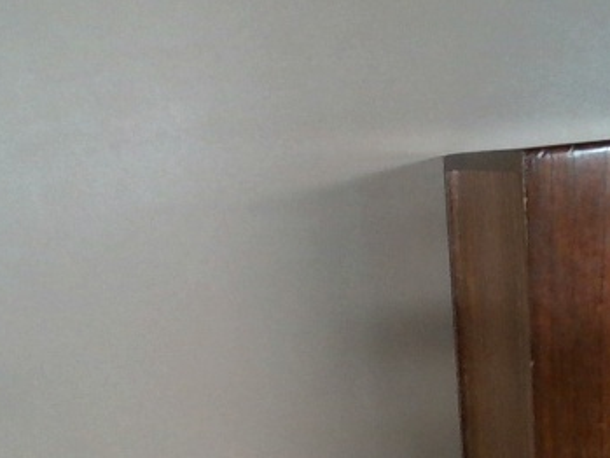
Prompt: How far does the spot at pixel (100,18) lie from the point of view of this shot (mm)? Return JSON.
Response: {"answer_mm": 554}

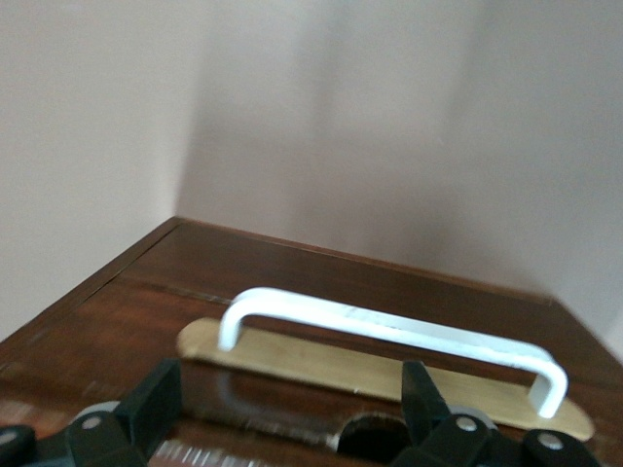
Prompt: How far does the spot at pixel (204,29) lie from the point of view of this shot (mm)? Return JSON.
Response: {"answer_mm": 271}

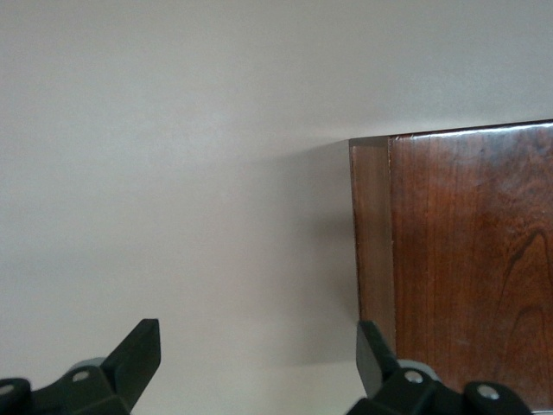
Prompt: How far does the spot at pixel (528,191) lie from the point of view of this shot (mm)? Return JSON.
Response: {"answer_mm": 349}

